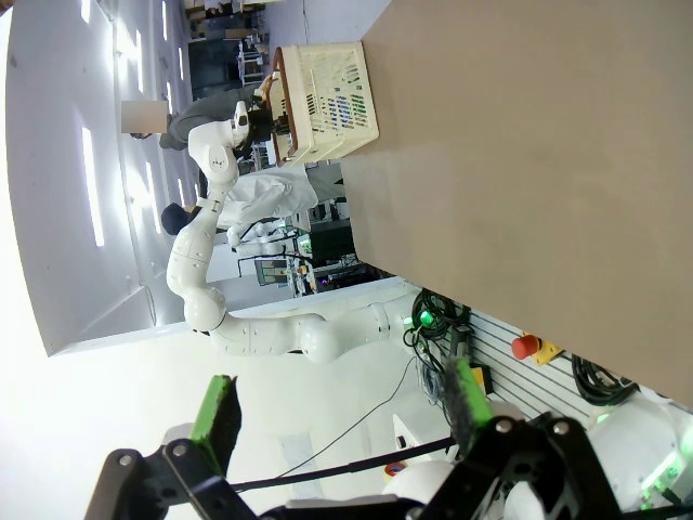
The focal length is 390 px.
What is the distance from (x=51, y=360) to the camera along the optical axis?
1624 mm

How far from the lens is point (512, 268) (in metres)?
0.529

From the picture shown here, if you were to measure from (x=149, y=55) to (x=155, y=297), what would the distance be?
3039 mm

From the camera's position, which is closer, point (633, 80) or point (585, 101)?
point (633, 80)

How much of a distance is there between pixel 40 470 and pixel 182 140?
219.2 centimetres

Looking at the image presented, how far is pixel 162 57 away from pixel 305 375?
15.959 feet

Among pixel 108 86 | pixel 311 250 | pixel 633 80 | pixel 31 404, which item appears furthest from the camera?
pixel 108 86

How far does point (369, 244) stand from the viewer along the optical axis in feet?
3.806

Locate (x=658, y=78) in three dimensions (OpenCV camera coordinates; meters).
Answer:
(0.269, -0.164, 0.232)

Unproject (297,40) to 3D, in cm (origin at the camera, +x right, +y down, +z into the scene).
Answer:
(-53.1, -242.2, 368.5)

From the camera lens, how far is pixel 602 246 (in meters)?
0.357

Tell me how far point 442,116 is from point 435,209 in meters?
0.178

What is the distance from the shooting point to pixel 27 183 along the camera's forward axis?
173.6 cm

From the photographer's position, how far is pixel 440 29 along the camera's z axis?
21.25 inches

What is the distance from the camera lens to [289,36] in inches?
158.31

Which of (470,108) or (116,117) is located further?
(116,117)

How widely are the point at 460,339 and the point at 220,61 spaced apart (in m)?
5.831

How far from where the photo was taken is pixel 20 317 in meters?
1.580

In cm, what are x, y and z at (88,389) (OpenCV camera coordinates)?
(-134.1, 62.6, 166.2)

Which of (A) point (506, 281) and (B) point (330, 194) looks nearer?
(A) point (506, 281)

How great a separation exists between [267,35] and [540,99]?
606.1cm

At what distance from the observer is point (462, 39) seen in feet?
1.620

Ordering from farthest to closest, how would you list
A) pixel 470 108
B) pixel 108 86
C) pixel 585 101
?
pixel 108 86
pixel 470 108
pixel 585 101
